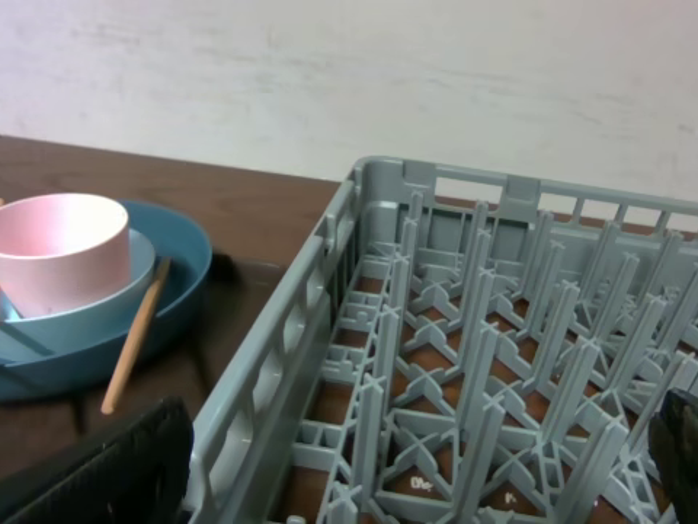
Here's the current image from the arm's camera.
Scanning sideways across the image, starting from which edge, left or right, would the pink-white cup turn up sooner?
Left.

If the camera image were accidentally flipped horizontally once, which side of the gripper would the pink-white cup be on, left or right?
Right.

